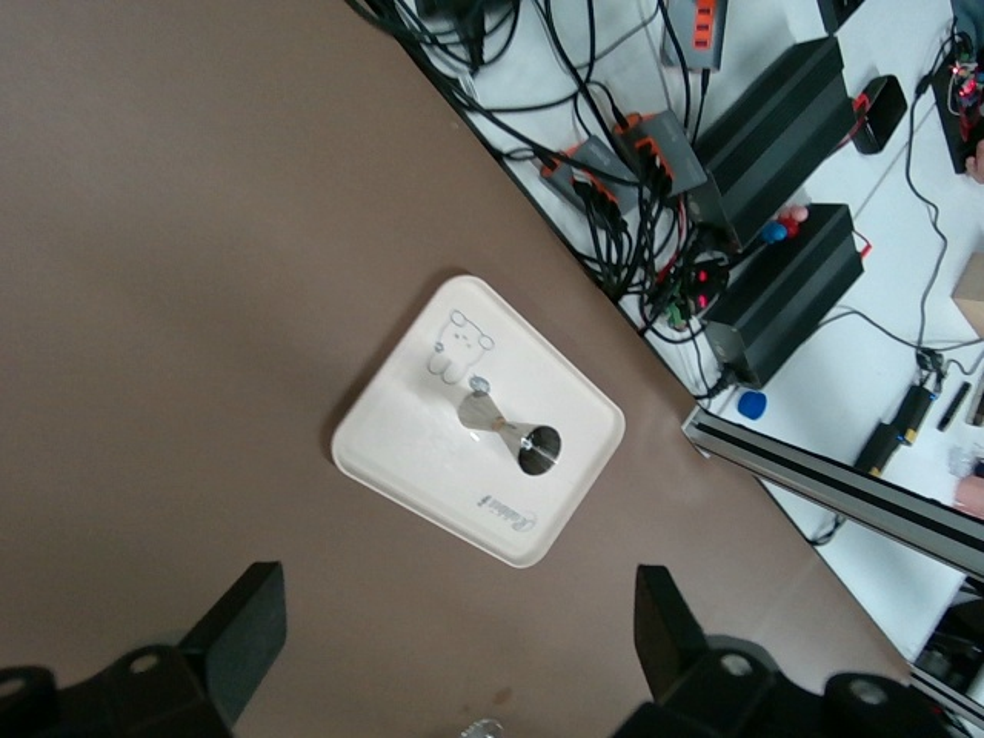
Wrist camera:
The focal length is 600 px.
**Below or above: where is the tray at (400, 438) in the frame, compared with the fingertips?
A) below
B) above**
B

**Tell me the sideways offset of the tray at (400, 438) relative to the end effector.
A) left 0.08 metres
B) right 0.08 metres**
A

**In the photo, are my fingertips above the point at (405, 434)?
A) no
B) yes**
A

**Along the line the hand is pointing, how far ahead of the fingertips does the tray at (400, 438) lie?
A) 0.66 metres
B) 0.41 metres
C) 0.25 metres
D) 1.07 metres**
B

